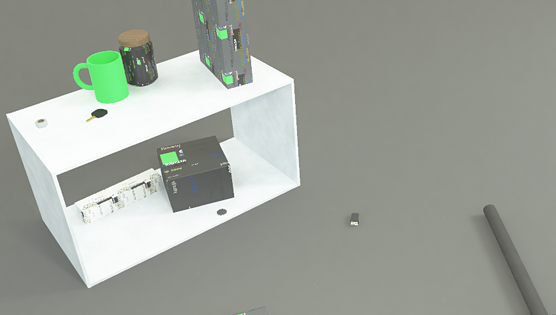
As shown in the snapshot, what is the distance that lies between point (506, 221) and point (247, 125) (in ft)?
2.060

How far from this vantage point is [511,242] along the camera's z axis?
3.975ft

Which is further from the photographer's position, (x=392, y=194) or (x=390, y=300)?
(x=392, y=194)

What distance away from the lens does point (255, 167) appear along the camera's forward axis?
1.516 meters

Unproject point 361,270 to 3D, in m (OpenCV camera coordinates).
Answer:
(0.158, 0.213, 1.212)

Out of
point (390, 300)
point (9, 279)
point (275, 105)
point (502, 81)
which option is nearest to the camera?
point (390, 300)

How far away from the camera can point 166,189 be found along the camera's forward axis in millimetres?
1424

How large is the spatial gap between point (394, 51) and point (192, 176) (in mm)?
935

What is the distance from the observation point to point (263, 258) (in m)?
1.258

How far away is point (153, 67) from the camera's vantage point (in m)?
1.320

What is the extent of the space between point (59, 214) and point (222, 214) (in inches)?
13.61

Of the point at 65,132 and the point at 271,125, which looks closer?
the point at 65,132

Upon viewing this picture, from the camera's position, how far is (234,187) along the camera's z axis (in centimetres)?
145.3

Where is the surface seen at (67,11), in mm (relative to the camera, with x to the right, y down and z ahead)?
(-837, -580, 2539)

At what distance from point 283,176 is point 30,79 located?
1.014 m

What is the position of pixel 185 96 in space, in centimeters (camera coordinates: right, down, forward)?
(-18.5, -12.3, 127.7)

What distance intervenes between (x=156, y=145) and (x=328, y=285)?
26.28 inches

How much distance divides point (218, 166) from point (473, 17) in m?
1.256

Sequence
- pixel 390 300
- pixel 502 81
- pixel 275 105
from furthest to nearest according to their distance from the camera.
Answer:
pixel 502 81, pixel 275 105, pixel 390 300

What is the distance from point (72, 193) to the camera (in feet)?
4.878

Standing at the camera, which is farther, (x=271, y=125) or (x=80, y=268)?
(x=271, y=125)

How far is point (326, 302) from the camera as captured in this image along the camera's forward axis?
3.767 feet

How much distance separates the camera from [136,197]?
1.428 metres
